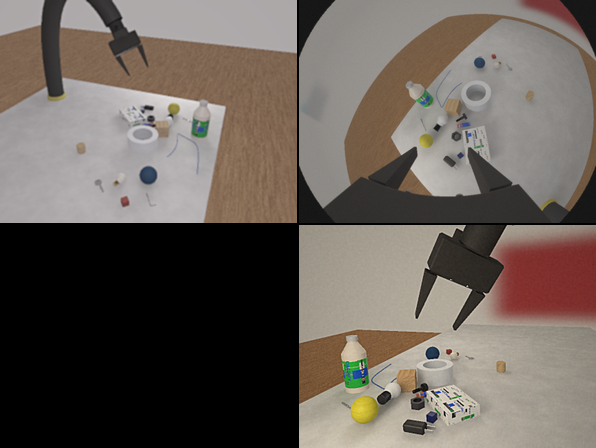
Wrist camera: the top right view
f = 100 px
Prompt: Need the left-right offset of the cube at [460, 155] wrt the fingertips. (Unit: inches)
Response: 2 inches to the right.

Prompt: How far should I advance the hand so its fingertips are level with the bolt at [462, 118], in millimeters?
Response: Roughly 222 millimeters.

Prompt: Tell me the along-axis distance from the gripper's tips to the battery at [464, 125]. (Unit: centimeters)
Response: Roughly 21 centimeters.

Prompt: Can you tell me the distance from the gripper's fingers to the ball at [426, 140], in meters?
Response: Roughly 0.21 meters.

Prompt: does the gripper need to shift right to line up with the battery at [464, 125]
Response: Yes.

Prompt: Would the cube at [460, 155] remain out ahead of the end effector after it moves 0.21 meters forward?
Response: No.

